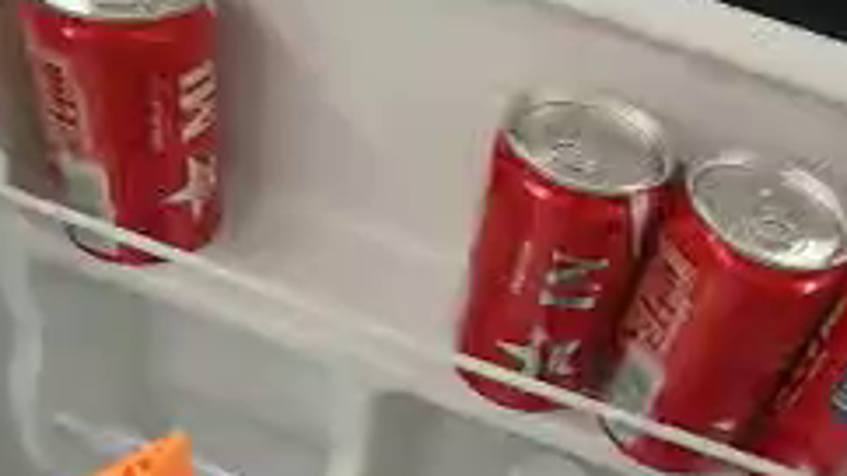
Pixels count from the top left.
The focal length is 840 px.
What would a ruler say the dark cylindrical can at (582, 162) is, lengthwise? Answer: Approximately 9.4cm
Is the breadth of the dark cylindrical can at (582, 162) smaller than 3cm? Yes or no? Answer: No
